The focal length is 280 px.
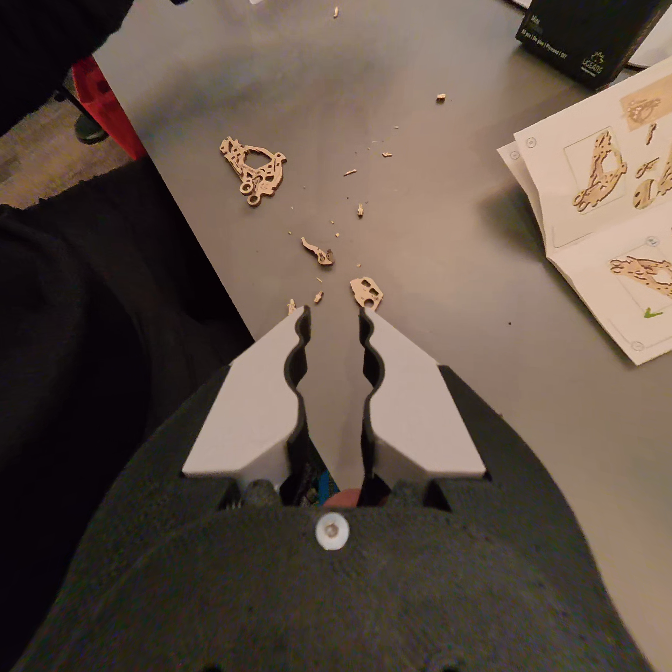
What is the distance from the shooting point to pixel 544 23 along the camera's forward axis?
23.8cm

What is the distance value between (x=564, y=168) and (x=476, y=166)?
0.071m

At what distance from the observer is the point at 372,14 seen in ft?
1.036

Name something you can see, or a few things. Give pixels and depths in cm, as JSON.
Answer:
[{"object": "open instruction booklet", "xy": [589, 232], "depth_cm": 20.1}]

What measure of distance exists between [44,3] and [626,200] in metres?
0.463

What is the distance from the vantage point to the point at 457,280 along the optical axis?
0.714 feet

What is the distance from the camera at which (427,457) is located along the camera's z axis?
66 mm

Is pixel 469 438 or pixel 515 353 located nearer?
pixel 469 438

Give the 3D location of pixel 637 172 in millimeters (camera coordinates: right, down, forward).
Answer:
(207, -112, 194)

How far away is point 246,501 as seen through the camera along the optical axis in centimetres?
6.0

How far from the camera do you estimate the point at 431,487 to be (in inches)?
2.48

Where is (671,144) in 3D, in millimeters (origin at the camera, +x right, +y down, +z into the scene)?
(225, -129, 190)

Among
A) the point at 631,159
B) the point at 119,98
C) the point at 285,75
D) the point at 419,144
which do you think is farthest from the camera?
the point at 119,98

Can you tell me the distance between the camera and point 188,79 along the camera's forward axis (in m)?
0.343

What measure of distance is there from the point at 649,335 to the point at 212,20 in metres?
0.580

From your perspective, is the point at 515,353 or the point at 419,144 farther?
the point at 419,144

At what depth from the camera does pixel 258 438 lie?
0.228ft

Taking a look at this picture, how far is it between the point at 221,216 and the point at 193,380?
16.1cm
